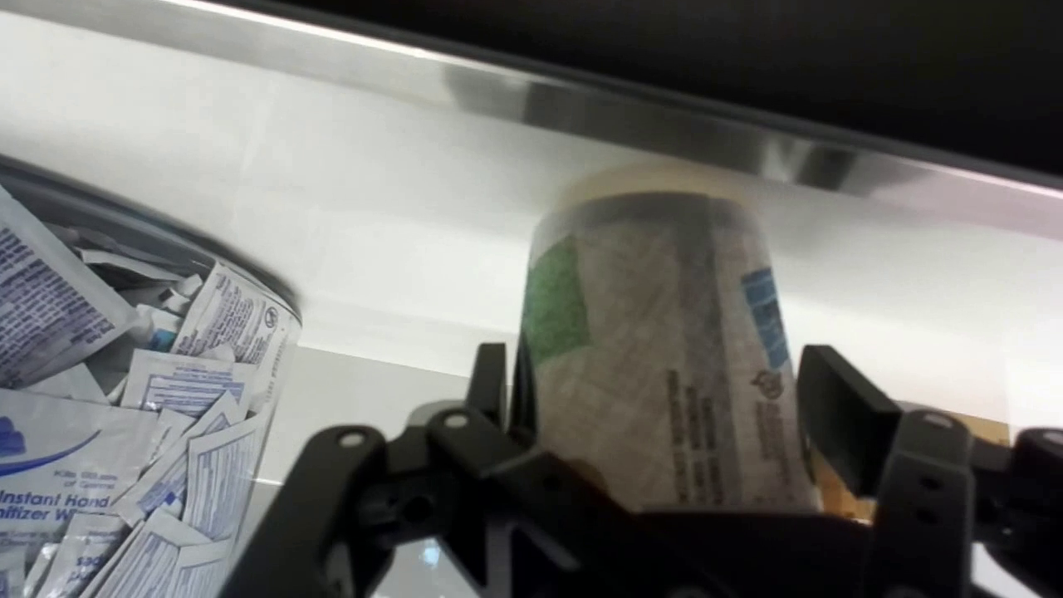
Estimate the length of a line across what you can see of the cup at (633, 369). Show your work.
Actual span ≈ 5.9 cm
Edges: (531, 390), (785, 338)
Span in the image = sqrt((785 - 531)^2 + (390 - 338)^2) = 259 px
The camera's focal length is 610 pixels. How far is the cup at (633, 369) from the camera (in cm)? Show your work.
Distance = focal length * actual span / span in the image = 610 * 5.9 / 259 = 13.9 cm
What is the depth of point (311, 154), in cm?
15.8
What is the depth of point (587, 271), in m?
0.142
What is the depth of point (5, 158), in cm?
19.8
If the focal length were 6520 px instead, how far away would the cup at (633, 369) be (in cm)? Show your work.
Distance = focal length * actual span / span in the image = 6520 * 5.9 / 259 = 148.5 cm
